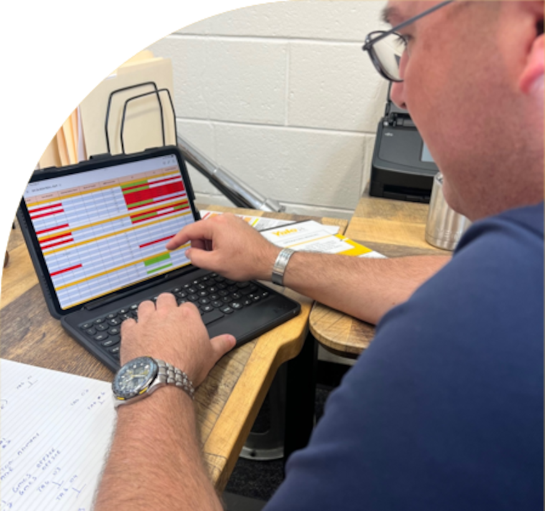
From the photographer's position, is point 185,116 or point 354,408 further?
point 185,116

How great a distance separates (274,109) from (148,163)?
33.2 inches

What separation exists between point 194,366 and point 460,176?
0.37m

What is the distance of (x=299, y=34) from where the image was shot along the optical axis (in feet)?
4.73

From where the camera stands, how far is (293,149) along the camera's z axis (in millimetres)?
1599

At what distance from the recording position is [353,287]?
29.0 inches

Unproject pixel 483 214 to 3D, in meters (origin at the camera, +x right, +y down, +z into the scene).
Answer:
(0.21, -0.04, 0.46)

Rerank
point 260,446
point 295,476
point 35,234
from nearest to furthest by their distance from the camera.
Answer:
point 295,476 < point 35,234 < point 260,446

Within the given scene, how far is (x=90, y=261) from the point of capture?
74 cm

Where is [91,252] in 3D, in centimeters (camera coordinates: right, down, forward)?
(-29, -1, 74)

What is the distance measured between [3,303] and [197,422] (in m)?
0.45

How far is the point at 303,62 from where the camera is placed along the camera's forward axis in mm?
1474

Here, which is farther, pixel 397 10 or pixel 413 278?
pixel 413 278

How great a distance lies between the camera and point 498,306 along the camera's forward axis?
0.93ft

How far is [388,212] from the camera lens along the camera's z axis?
117 centimetres

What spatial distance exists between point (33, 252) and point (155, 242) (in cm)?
19

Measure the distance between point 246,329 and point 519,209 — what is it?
17.6 inches

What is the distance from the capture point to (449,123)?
43cm

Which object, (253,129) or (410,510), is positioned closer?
(410,510)

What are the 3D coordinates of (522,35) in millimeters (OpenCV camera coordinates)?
(184, -161, 343)

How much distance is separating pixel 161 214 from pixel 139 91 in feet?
1.21

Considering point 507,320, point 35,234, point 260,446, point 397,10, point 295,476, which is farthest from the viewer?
point 260,446

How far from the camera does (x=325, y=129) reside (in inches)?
60.7
